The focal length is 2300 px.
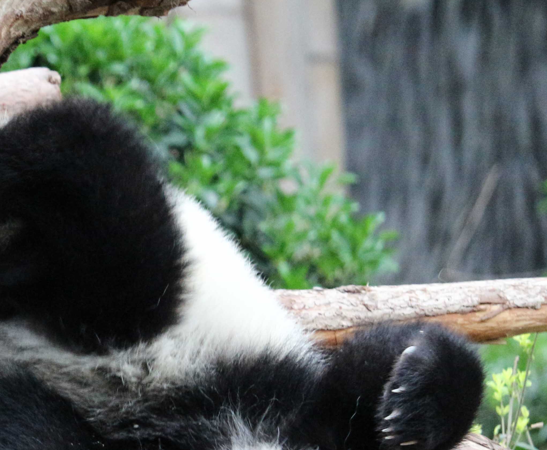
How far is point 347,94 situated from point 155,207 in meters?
9.95

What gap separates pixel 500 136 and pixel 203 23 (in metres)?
2.92

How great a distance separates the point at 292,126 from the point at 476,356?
7.23 meters

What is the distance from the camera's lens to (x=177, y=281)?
5.02 m

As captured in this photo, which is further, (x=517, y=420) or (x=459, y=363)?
(x=517, y=420)

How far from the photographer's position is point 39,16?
455 cm

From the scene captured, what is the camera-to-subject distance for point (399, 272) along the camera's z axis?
1482cm

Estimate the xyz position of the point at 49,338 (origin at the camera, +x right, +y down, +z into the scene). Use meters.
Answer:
(-0.49, 0.25, 5.02)

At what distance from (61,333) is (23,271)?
0.70 feet

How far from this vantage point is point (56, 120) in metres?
4.76

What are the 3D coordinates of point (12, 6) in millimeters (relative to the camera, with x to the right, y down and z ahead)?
(-500, -418, 4386)

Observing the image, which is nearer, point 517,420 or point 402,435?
point 402,435

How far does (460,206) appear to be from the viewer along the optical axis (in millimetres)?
14992

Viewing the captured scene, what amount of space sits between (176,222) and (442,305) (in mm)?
1377

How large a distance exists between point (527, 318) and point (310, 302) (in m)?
0.59

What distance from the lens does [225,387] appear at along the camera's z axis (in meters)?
5.20

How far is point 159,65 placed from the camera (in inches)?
334

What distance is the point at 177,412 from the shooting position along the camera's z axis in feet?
17.0

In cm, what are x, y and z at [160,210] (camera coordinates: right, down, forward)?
(-24, -3, 490)

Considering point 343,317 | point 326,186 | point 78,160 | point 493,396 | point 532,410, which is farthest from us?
point 326,186

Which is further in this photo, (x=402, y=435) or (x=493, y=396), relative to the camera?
(x=493, y=396)

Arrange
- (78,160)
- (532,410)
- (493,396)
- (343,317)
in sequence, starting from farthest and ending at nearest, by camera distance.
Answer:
(532,410)
(493,396)
(343,317)
(78,160)

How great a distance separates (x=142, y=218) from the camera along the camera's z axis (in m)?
4.81
